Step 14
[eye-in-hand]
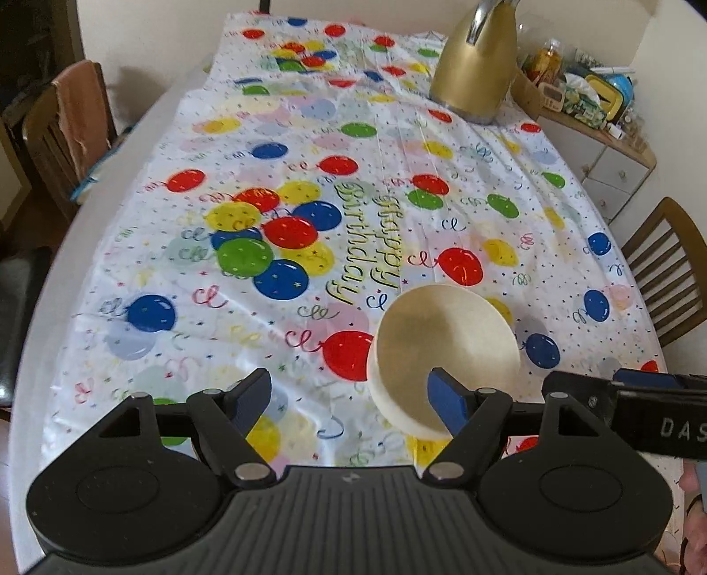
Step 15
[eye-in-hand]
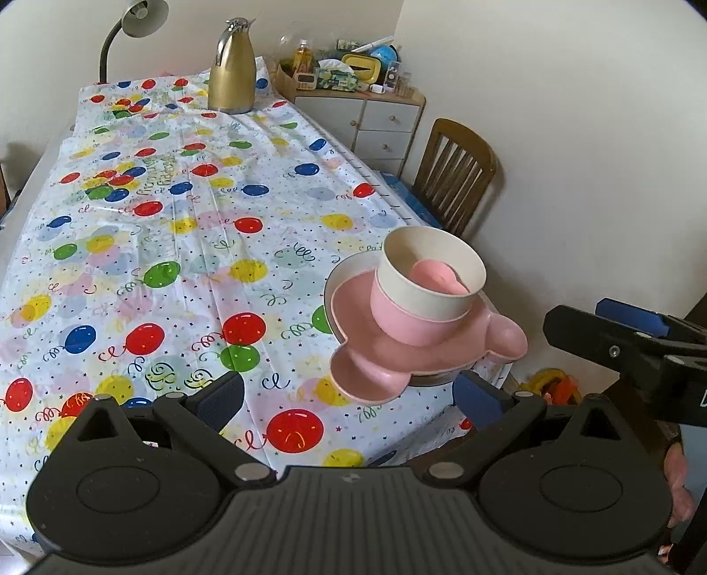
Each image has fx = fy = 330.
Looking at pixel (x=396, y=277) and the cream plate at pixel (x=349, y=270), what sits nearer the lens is pixel (x=396, y=277).
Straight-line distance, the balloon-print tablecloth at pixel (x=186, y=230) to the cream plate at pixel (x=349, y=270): 0.25 m.
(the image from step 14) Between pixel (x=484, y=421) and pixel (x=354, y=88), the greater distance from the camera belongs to pixel (x=354, y=88).
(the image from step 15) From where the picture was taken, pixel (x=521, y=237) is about 1.08 m away.
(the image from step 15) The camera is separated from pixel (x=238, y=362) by 0.33 m.
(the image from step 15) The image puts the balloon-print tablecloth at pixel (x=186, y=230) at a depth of 0.44 m.
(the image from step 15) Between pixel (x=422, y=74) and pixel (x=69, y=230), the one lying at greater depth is pixel (x=422, y=74).
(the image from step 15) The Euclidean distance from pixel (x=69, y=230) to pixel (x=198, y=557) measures 0.59 m.
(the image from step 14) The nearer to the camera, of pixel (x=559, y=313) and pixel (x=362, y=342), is pixel (x=362, y=342).
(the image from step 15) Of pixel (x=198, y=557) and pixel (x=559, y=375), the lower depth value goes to pixel (x=198, y=557).
